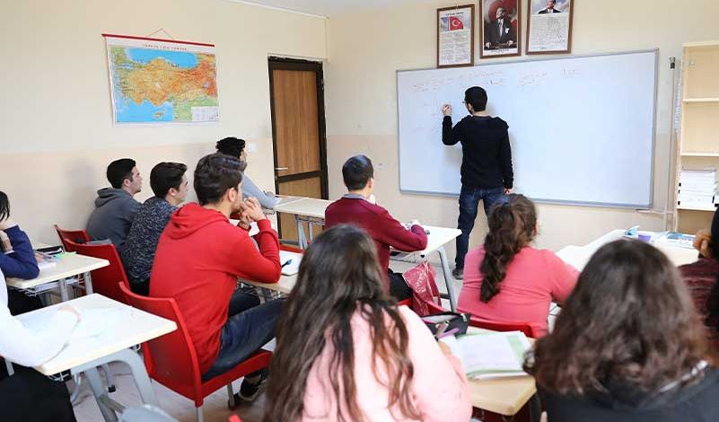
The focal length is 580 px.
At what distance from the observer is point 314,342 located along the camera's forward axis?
3.96 ft

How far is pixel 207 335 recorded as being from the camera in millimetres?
2234

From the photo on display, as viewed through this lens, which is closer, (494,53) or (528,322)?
(528,322)

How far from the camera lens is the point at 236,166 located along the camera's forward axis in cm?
250

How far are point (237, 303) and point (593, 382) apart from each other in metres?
2.19

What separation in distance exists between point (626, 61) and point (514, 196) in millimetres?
2699

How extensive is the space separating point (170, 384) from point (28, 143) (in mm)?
2310

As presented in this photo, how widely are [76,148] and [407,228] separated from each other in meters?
2.38

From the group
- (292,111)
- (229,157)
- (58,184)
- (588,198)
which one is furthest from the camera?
(292,111)

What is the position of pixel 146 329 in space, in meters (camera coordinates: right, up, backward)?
(-0.69, -0.38, -1.85)

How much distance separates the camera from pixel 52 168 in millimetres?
3849

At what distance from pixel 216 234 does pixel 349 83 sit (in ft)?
13.1

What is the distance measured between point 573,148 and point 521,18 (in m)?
1.16

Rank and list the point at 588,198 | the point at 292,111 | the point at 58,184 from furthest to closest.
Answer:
the point at 292,111
the point at 588,198
the point at 58,184

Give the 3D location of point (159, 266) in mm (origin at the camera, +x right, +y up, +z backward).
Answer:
(-800, -221, -2294)

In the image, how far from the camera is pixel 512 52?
484 centimetres

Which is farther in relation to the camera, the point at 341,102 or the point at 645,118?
the point at 341,102

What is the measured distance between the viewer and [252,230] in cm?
365

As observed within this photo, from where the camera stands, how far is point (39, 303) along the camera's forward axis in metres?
3.18

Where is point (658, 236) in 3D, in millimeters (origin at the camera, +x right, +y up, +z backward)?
(1715, -147, -3308)

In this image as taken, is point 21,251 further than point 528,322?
Yes

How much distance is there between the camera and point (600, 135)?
14.9 ft

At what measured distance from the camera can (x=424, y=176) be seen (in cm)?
560
